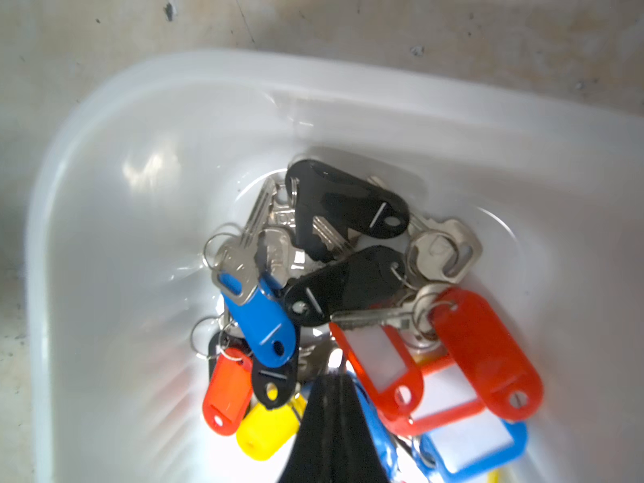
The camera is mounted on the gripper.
Operator: What depth does the camera see the spot at <541, 311> at (centimetres)?
Robot: That's 11.0 cm.
Operator: Depth estimate for the spot at <468, 442>, please. [centimetres]
Robot: Depth: 11.2 cm.
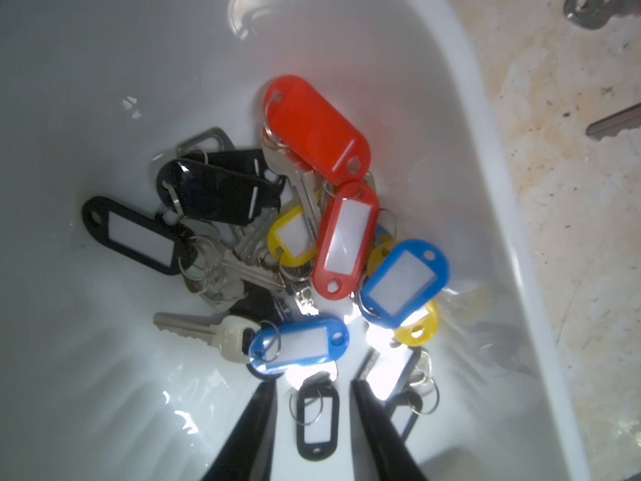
Operator: What depth does the camera see the spot at <201, 270> at (centimetres)?
Robot: That's 11.7 cm.
Operator: Depth estimate for the spot at <611, 392>, please. [centimetres]
Robot: Depth: 14.9 cm.
